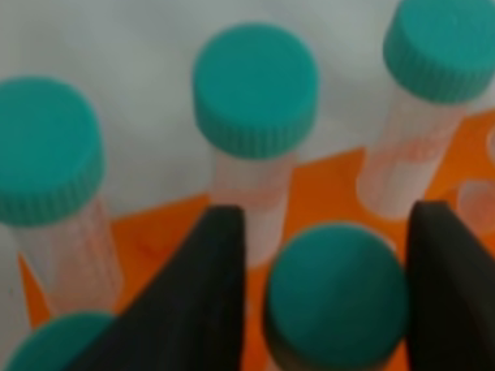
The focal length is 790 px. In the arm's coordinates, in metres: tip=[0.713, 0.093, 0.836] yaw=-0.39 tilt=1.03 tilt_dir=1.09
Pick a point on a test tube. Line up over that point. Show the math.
Test tube: pixel (336, 296)
Where the gripper would land: (328, 261)
Error right in the picture ≈ -0.002 m
Error up in the picture ≈ -0.011 m
Picture right, in the arm's axes = (cos(yaw), sin(yaw)) = (cos(-0.39), sin(-0.39)) = (0.925, -0.380)
Picture up, in the arm's axes = (-sin(yaw), cos(yaw)) = (0.380, 0.925)
Move = error right × picture right + error up × picture up = -0.002 × (0.925, -0.380) + (-0.011) × (0.380, 0.925) = (-0.006, -0.009) m
New position = tip + move = (0.713, 0.093) + (-0.006, -0.009) = (0.707, 0.084) m
Distance to move = √((-0.006)² + (-0.009)²) = 0.011 m
Lined up to begin with (within 0.02 m)? 0.011 < 0.02, so yes
